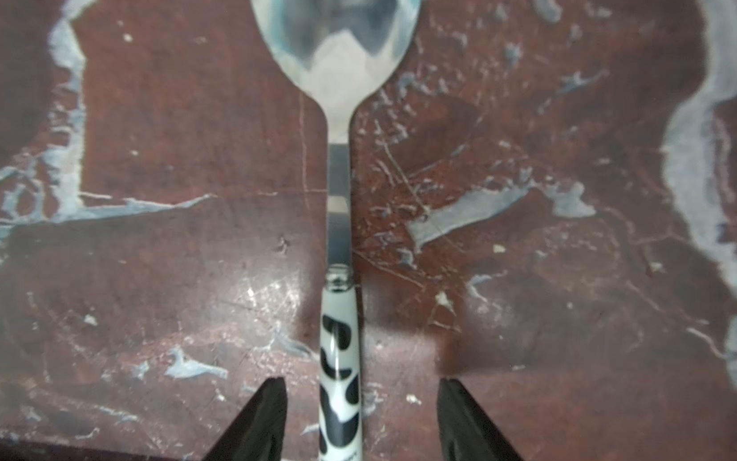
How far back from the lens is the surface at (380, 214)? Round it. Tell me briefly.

That's 9 cm.

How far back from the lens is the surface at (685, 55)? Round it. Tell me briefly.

That's 7 cm.

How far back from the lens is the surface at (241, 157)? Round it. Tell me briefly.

That's 9 cm.

